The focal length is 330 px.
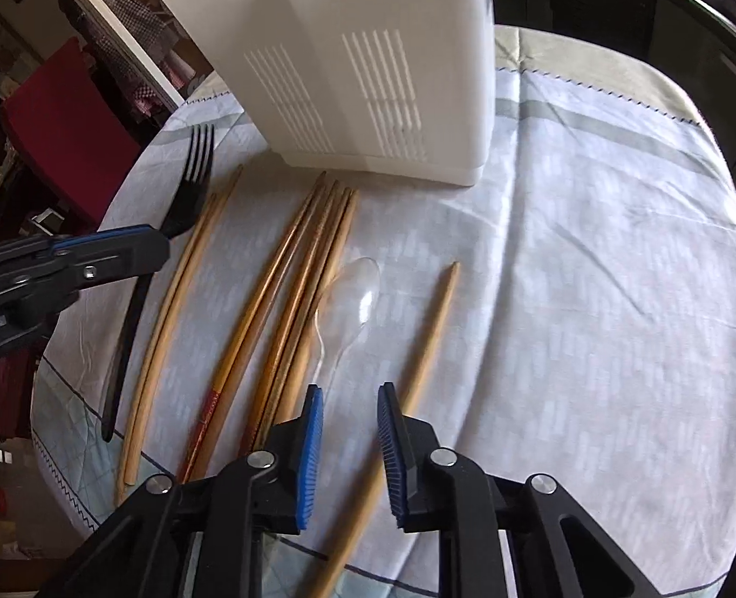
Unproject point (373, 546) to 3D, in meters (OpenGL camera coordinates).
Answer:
(0.004, -0.108, -0.117)

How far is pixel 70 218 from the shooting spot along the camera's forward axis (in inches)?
31.66

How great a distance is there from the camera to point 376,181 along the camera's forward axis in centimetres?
18.9

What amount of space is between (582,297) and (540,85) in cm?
18.1

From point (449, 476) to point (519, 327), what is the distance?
0.295ft

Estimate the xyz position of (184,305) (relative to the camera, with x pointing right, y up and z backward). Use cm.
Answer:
(-11.9, -0.3, -19.3)

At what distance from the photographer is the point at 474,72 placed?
0.103 m

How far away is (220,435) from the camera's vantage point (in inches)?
6.00

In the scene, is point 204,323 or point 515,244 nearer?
point 515,244

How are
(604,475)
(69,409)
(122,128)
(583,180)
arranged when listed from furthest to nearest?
(122,128) → (69,409) → (583,180) → (604,475)

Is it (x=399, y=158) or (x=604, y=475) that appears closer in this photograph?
(x=604, y=475)

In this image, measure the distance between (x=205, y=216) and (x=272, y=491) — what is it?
0.684 ft

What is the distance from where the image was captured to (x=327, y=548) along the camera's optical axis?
0.395 ft

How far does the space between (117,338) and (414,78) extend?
257 mm

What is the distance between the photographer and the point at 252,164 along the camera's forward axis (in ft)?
0.748

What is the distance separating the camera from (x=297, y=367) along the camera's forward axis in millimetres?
155

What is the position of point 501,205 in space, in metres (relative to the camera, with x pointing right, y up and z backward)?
(0.072, 0.051, -0.164)

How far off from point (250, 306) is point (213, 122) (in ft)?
0.764

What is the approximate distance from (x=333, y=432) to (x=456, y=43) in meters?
0.168

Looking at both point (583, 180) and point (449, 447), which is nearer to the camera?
point (449, 447)

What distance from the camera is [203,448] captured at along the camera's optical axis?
151 mm

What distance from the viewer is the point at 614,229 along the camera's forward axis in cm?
14.3

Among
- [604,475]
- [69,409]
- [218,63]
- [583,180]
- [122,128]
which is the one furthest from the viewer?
[122,128]
